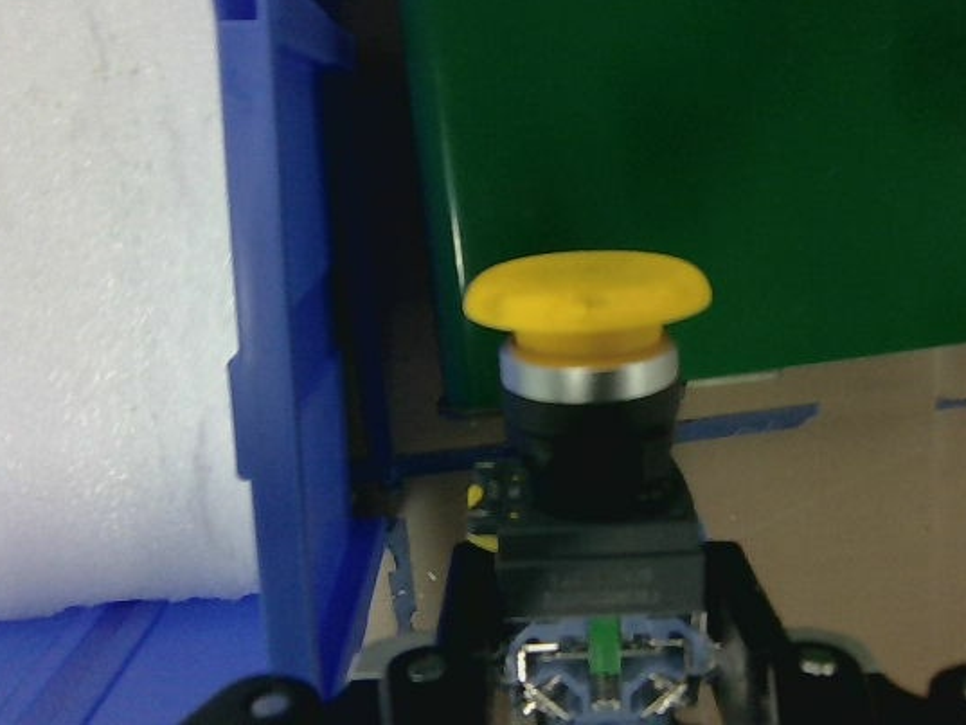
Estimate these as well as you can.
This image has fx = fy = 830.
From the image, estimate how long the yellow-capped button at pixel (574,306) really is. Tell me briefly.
I'd say 0.045 m.
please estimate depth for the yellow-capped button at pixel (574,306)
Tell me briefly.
That's 0.143 m.
